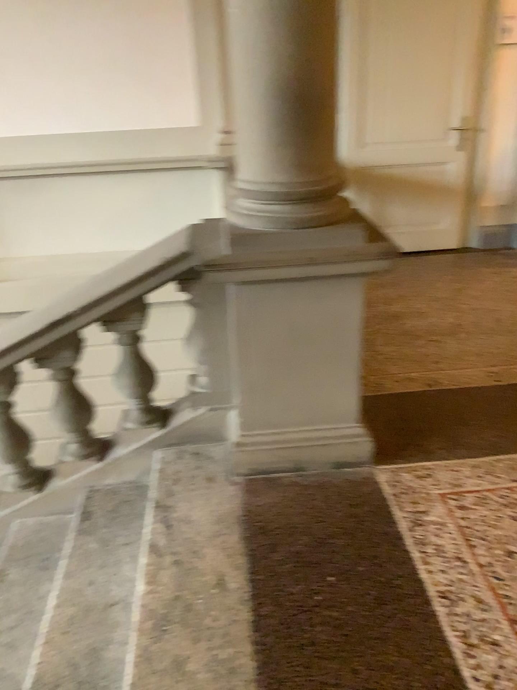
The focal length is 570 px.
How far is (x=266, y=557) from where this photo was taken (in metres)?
1.89

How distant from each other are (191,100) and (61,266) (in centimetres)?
172

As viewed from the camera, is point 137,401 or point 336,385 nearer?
point 336,385

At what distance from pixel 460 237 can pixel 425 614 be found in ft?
12.5

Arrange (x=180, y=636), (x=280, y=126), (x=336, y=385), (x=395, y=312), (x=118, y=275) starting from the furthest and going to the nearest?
1. (x=395, y=312)
2. (x=118, y=275)
3. (x=336, y=385)
4. (x=280, y=126)
5. (x=180, y=636)

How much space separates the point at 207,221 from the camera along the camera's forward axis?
7.06 ft

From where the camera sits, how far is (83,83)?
14.2 feet

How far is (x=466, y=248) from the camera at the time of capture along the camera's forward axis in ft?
16.2

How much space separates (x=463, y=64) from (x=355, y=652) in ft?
14.0

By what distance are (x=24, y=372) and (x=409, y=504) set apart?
160cm

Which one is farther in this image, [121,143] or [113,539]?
[121,143]

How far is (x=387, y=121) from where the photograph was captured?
14.8 feet

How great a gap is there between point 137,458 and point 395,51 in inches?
141

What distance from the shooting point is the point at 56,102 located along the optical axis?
14.3 feet

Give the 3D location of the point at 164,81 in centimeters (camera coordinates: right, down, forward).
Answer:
(-71, -194, 434)

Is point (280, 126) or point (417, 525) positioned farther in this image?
point (417, 525)

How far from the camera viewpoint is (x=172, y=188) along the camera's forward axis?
184 inches

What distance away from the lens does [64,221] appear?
4.71 metres

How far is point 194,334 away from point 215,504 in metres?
0.69

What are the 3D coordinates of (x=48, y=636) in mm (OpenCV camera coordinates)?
(-689, 984, 1889)

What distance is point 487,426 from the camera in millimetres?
2520

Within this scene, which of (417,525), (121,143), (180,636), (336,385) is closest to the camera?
(180,636)

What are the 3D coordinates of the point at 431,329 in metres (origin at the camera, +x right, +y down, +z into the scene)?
(1.06, -0.05, 3.48)
